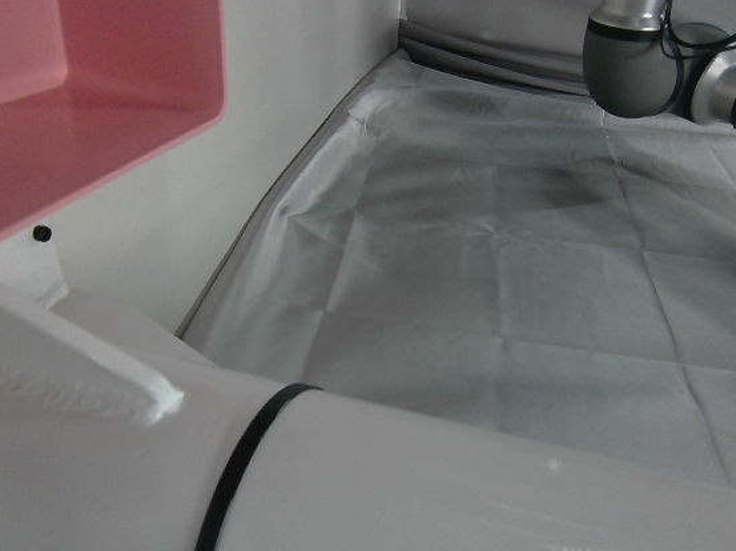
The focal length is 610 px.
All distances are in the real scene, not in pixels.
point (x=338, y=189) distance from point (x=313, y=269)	17.0 centimetres.
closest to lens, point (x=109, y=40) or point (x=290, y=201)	Point (x=109, y=40).
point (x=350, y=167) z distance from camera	87.5 centimetres.
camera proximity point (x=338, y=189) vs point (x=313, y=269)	Point (x=313, y=269).
